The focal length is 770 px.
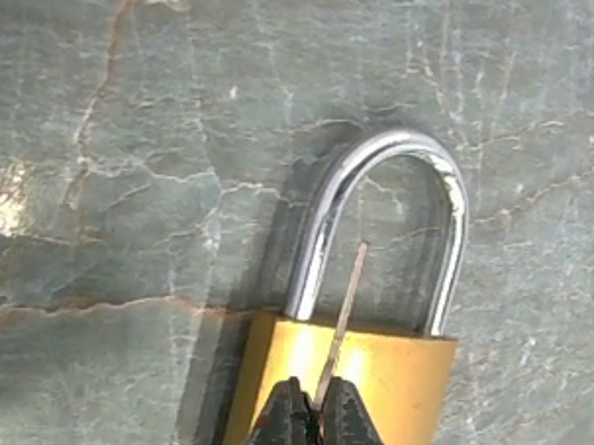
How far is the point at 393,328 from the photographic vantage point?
211 mm

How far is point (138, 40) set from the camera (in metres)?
0.151

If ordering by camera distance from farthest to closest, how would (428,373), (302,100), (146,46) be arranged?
1. (428,373)
2. (302,100)
3. (146,46)

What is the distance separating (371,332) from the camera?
0.615ft

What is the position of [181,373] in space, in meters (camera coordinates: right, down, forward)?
(-0.026, 0.034, 0.171)

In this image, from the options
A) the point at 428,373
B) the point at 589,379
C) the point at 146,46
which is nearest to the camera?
the point at 146,46

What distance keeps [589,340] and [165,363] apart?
0.590 ft

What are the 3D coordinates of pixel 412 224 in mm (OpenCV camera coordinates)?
(32, 1, 209)

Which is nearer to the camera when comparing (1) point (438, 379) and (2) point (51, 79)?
(2) point (51, 79)

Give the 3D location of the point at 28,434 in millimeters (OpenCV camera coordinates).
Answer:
(-53, 42, 151)

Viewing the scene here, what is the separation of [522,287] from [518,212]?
0.026 meters

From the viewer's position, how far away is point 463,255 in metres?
0.225

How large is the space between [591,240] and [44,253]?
19.3cm

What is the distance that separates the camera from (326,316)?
0.618 ft

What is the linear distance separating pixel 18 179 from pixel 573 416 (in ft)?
0.753

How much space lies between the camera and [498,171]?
0.227m

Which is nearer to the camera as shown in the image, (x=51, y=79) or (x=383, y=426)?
(x=51, y=79)

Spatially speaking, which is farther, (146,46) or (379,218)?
(379,218)

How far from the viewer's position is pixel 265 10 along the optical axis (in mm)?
168

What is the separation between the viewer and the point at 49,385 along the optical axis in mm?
152

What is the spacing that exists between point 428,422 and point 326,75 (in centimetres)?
9.6

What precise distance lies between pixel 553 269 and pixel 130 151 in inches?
6.31

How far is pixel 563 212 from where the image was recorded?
253mm
